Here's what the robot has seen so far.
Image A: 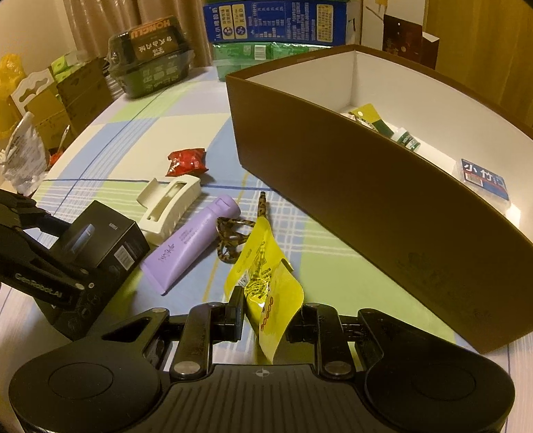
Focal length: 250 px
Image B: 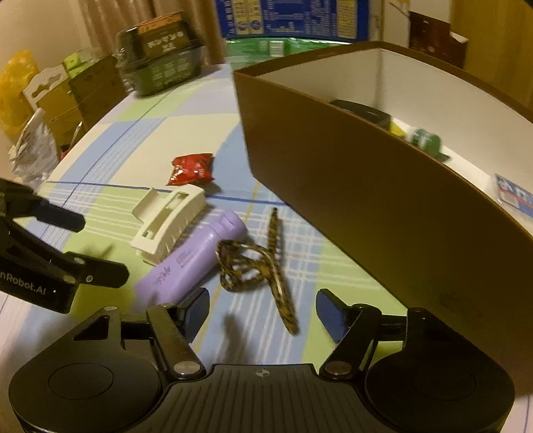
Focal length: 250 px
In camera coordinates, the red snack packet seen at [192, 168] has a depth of 26 cm.
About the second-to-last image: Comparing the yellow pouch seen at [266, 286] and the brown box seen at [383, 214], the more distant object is the brown box.
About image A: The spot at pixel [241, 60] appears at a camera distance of 45 cm.
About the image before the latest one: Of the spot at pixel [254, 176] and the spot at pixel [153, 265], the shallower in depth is the spot at pixel [153, 265].
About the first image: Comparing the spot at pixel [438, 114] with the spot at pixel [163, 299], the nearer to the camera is the spot at pixel [163, 299].
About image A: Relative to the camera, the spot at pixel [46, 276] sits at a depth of 11 cm.
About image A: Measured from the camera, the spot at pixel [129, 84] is 47 cm away.
